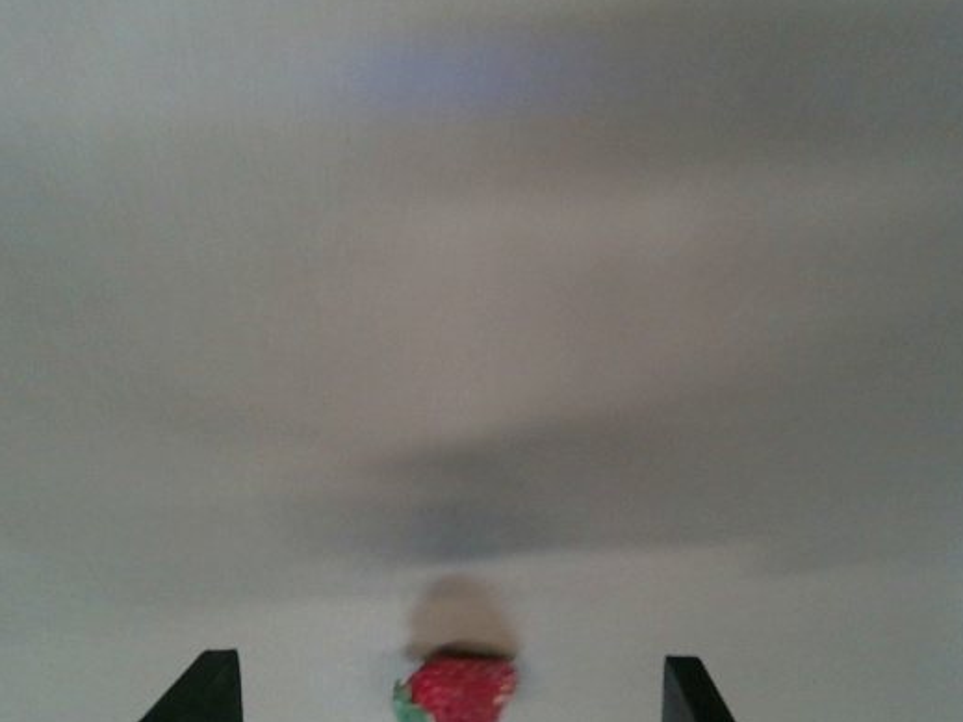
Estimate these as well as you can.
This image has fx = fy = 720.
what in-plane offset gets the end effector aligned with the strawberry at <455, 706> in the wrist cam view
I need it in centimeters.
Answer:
Left 0.3 centimeters and down 2.9 centimeters
